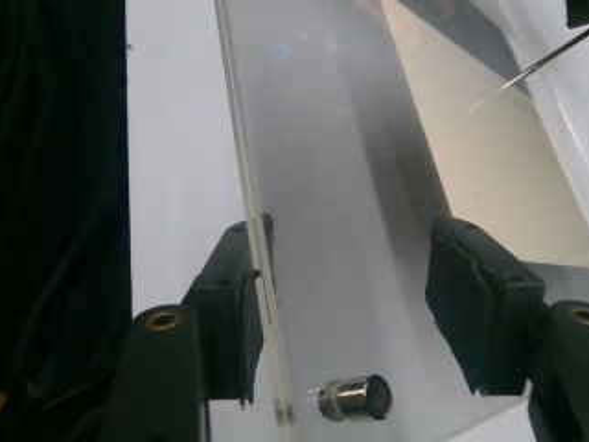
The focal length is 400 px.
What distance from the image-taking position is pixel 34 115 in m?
0.23

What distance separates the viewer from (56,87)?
244mm

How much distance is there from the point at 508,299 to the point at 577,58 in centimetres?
43.7

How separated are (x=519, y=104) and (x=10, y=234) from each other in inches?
14.17

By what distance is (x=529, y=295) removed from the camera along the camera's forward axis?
67mm

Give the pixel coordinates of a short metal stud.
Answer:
(354,396)

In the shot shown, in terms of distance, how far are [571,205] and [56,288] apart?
35.0cm

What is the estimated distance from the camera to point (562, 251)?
10.40 inches

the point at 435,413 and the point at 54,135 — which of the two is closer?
the point at 435,413

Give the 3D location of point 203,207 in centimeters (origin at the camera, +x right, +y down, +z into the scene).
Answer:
(-4.6, -0.7, 20.7)

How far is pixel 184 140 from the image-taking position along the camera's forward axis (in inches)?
8.54

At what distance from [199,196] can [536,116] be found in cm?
28.0

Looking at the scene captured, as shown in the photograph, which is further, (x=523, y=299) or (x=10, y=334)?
(x=10, y=334)

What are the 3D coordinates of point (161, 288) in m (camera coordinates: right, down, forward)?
(-0.061, 0.031, 0.186)

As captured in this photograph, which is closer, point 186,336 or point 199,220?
point 186,336

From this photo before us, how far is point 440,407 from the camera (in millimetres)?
198

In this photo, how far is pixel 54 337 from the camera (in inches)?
8.82

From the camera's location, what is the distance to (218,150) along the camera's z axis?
0.22 meters
